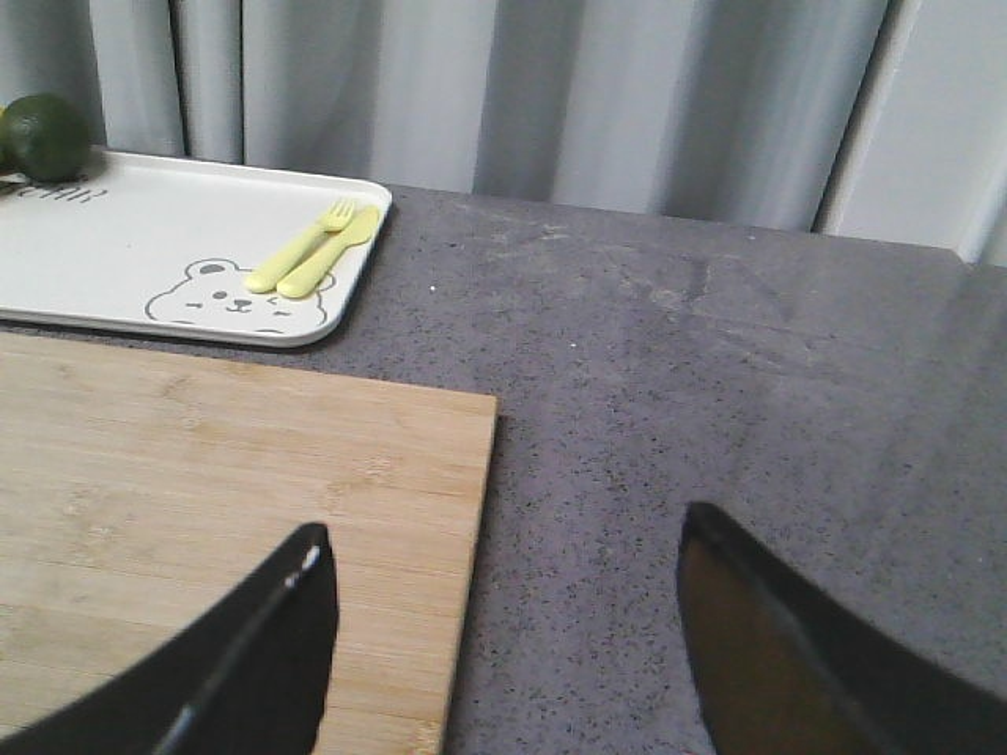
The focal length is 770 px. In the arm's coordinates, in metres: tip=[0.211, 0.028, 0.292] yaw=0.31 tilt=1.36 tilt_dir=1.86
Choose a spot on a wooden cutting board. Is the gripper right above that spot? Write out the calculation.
Wooden cutting board: at (159, 472)
Going straight down, the gripper lands: below the picture
Offset right in the picture ≈ -0.154 m
Offset up in the picture ≈ 0.200 m
Picture right, in the arm's axes = (cos(yaw), sin(yaw)) = (cos(0.31), sin(0.31)) = (0.952, 0.305)
Picture up, in the arm's axes = (-sin(yaw), cos(yaw)) = (-0.305, 0.952)
Move = offset right × picture right + offset up × picture up = -0.154 × (0.952, 0.305) + 0.200 × (-0.305, 0.952) = (-0.208, 0.143) m
New position = tip + move = (0.211, 0.028) + (-0.208, 0.143) = (0.003, 0.171) m
Length of the move = √((-0.208)² + 0.143²) = 0.252 m
Lined up (within 0.02 m)? 0.252 ≥ 0.02, so no
